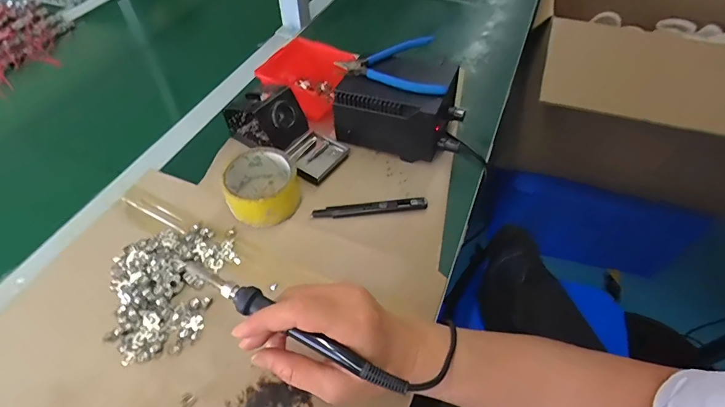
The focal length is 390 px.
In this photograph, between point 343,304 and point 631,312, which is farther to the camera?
point 631,312

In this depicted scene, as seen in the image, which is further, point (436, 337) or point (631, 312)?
point (631, 312)

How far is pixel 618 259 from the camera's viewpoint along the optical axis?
1278mm

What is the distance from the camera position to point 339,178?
51.1cm

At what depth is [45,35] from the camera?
2.369 ft

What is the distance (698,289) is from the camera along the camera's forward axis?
3.803ft

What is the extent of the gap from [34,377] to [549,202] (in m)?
1.232

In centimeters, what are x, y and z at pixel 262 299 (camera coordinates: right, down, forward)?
(-7.9, 7.6, 30.8)

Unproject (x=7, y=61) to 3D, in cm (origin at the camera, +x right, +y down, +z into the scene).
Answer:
(-60.0, -24.0, 66.1)

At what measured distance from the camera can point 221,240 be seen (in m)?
0.445

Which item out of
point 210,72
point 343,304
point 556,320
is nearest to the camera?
point 343,304

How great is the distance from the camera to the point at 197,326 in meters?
0.387

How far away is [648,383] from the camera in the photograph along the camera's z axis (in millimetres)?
343

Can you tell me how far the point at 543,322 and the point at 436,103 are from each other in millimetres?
432

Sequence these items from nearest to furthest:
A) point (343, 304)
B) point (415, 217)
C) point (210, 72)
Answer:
point (343, 304), point (415, 217), point (210, 72)

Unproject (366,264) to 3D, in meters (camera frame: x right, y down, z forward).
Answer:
(0.004, 0.066, 0.425)

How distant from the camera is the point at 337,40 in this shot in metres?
1.015

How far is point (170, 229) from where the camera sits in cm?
45.5

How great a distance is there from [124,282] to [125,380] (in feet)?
0.326

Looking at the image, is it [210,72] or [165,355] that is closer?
[165,355]

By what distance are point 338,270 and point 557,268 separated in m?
1.224

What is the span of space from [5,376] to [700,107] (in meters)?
1.320

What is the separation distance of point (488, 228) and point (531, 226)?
13.8 cm
